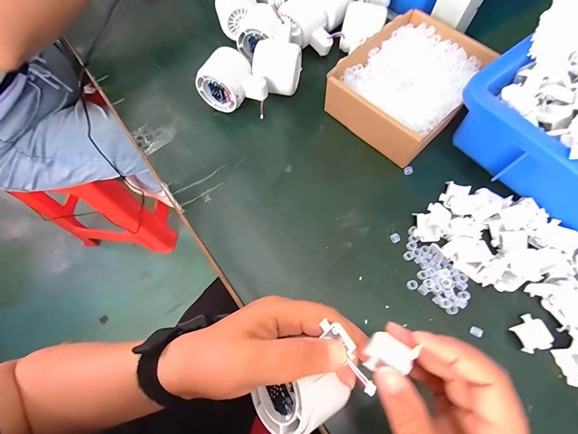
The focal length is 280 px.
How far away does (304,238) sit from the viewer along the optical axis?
0.30 meters

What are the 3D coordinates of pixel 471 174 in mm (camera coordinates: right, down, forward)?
(208, -49, 323)

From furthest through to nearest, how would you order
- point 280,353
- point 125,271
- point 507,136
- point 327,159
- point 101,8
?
point 125,271 → point 101,8 → point 327,159 → point 507,136 → point 280,353

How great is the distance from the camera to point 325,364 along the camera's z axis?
17.2 centimetres

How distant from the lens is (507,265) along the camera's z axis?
0.27 meters

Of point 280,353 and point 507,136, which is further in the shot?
point 507,136

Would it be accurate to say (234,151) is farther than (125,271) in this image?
No

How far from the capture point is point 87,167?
0.58m

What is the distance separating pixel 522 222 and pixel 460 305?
11.2 cm

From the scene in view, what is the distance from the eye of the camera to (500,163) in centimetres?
28.8

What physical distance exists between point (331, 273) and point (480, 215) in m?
0.17

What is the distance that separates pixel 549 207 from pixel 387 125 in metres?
0.18

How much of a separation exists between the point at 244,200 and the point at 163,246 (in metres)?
0.84

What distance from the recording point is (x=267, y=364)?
0.17 m

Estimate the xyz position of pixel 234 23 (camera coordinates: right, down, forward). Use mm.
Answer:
(-76, -272, 397)

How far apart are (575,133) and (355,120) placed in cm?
20.0

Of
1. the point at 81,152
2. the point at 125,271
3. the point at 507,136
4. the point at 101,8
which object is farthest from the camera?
the point at 125,271

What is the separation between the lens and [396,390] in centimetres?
16.9

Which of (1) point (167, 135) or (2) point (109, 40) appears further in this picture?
(2) point (109, 40)

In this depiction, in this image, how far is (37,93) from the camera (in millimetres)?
528

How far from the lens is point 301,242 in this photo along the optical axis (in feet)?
0.99

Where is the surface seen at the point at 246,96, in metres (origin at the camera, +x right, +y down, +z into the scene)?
(-0.053, -0.151, 0.354)

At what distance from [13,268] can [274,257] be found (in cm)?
134.9
